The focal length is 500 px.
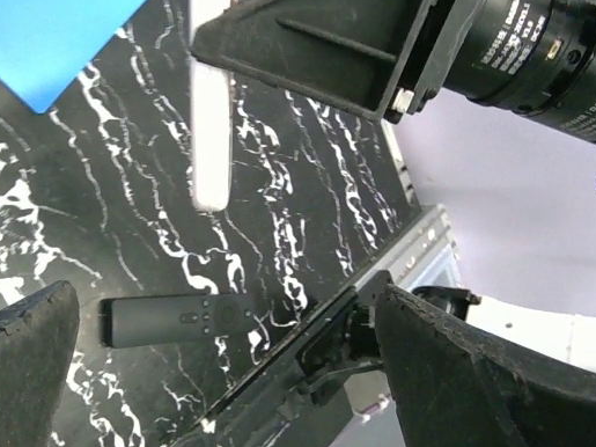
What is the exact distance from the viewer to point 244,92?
0.519 m

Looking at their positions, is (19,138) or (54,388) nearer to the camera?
(54,388)

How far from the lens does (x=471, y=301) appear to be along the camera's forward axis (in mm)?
504

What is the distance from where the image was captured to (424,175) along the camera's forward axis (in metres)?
0.796

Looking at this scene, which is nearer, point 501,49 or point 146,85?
point 501,49

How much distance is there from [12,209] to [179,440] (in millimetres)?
238

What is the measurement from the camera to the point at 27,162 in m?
0.343

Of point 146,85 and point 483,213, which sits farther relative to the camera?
point 483,213

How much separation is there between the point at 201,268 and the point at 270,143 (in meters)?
0.165

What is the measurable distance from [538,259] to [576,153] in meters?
0.166

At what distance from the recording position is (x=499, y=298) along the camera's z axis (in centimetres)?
81.9

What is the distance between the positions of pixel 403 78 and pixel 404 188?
54.6 centimetres

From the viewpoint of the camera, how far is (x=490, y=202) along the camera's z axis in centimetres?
75.5

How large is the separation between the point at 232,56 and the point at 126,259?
249 millimetres

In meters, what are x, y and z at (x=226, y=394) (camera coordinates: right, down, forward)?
(-0.068, 0.160, 0.461)

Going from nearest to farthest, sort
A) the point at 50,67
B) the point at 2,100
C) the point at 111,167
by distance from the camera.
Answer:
the point at 2,100, the point at 50,67, the point at 111,167

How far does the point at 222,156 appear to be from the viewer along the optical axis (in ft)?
0.717

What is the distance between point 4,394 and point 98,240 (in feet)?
0.981

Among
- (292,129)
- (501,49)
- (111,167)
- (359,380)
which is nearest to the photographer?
(501,49)

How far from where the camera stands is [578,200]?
68.5 centimetres

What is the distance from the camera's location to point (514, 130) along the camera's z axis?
2.266 feet

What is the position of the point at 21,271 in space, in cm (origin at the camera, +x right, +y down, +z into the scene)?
(-19.6, 3.4, 33.2)

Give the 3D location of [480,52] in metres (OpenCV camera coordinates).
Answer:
(0.075, -0.071, 0.220)
